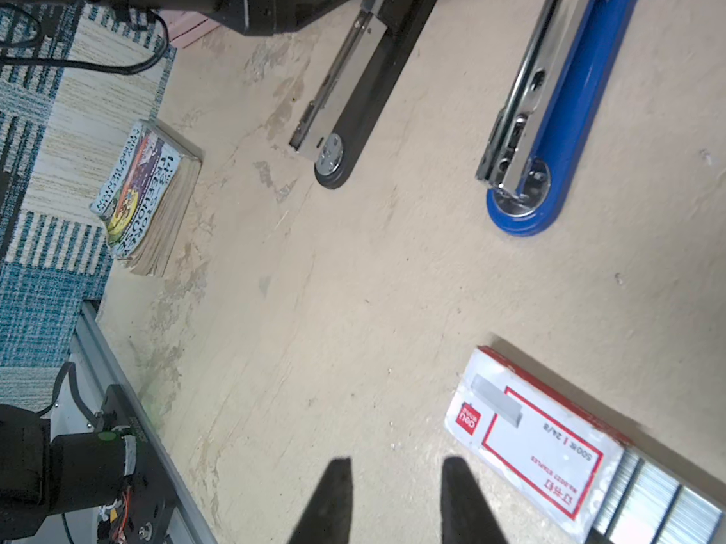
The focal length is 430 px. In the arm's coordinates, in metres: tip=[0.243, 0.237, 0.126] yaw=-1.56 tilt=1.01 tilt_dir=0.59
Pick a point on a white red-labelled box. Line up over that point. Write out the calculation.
White red-labelled box: pixel (538, 440)
Spot straight below the gripper: (562, 446)
Gap right in the image ≈ -0.009 m
Gap up in the image ≈ 0.002 m
Image right, in the arm's axes = (cos(yaw), sin(yaw)) = (cos(-1.56), sin(-1.56)) = (0.011, -1.000)
Image up, in the arm's axes = (-sin(yaw), cos(yaw)) = (1.000, 0.011)
Move = gap right · image right + gap up · image up = -0.009 · (0.011, -1.000) + 0.002 · (1.000, 0.011) = (0.002, 0.009) m
New position = tip + move = (0.243, 0.237) + (0.002, 0.009) = (0.245, 0.246) m
Length of the move = √(0.002² + 0.009²) = 0.009 m
Lined up to begin with (within 0.02 m)? 0.009 < 0.02, so yes
